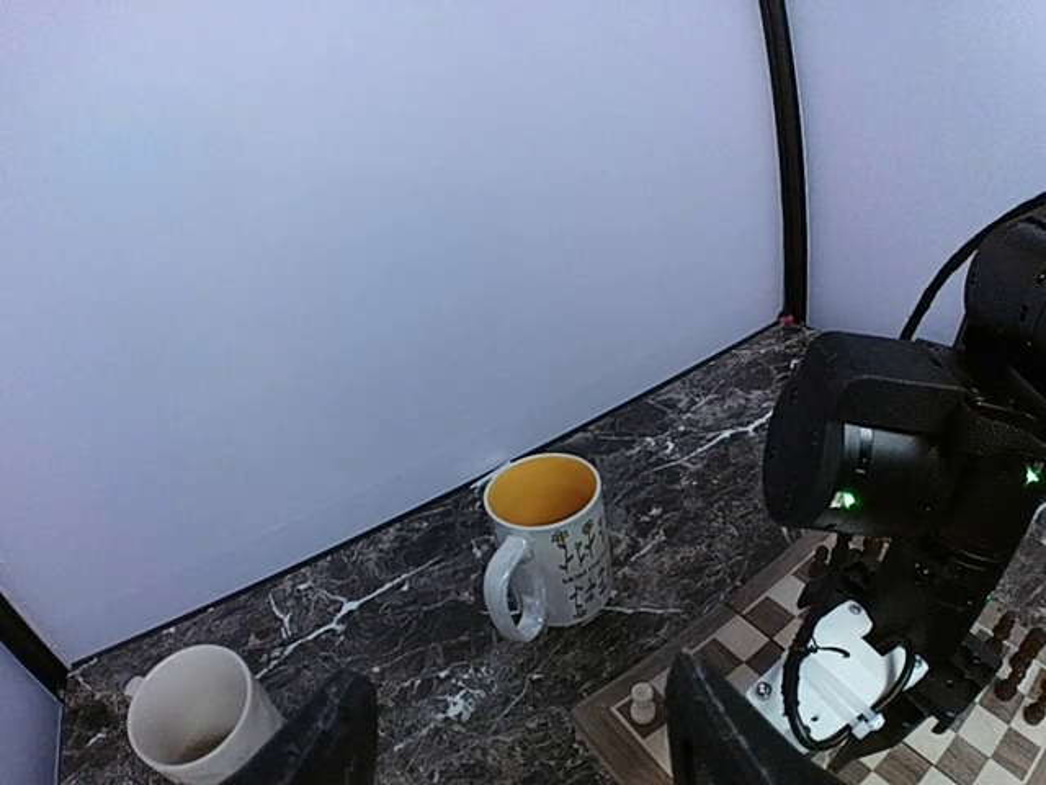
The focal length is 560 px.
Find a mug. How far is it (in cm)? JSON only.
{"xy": [546, 540], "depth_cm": 37.6}
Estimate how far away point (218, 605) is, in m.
0.526
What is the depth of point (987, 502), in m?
0.152
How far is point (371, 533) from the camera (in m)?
0.607
